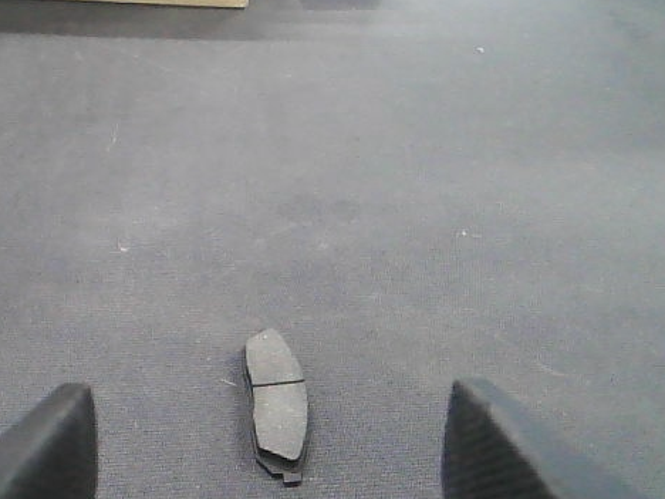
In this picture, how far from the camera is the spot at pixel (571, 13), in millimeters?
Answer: 1067 mm
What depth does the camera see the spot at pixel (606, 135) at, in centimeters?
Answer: 76.1 cm
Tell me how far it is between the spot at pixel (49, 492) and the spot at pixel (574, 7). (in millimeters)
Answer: 1146 mm
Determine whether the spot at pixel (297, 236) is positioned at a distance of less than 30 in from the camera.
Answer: yes
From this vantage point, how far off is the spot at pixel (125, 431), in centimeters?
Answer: 40.0 cm
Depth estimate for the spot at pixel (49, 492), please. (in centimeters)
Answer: 9.2 cm
